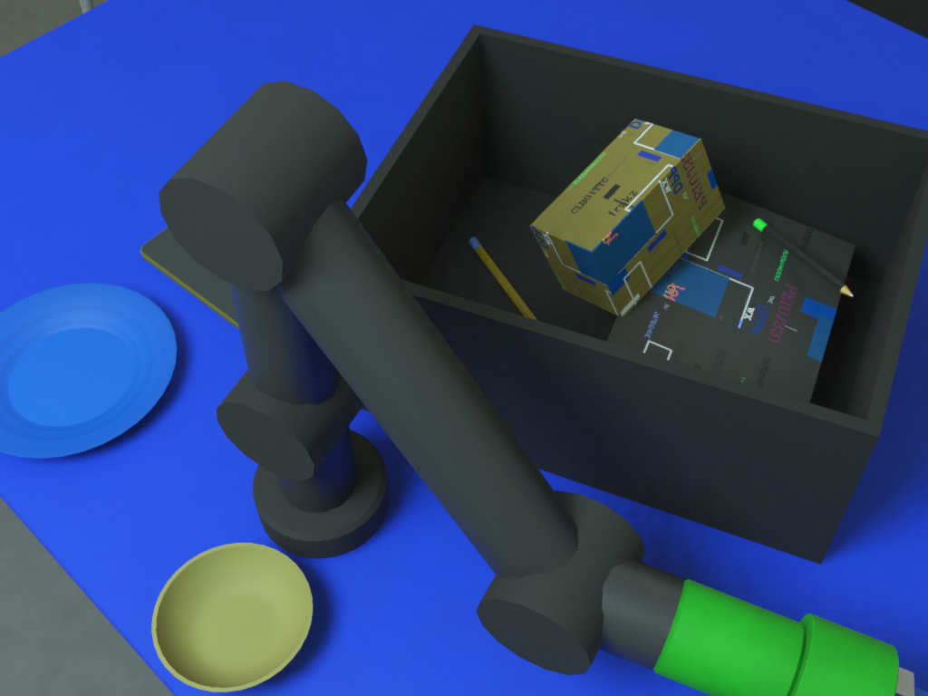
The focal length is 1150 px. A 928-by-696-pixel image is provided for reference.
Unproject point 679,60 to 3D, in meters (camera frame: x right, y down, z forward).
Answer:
(0.229, -0.306, 1.222)

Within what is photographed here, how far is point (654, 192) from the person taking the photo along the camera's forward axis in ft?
2.799

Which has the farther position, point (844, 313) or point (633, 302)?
point (844, 313)

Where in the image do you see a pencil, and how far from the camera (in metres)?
[501,278], 1.024 metres

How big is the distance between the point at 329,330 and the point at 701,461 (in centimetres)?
31.9

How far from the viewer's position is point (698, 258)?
36.59 inches

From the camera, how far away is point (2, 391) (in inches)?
38.08

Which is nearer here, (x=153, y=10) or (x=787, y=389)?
(x=787, y=389)

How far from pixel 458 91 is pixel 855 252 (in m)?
0.371

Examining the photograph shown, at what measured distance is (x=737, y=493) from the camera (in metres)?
0.828

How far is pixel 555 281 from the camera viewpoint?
3.378 feet

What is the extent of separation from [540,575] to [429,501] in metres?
0.221

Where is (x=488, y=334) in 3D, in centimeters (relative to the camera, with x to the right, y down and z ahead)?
(1.7, -0.9, 80.4)

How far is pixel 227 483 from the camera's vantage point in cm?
91.2

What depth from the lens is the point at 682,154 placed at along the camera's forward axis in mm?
860

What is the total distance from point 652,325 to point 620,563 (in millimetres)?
236

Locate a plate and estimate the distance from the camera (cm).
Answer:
[80,367], 98.3 cm

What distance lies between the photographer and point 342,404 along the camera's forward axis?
0.766 meters

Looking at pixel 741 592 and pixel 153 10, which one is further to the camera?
pixel 153 10
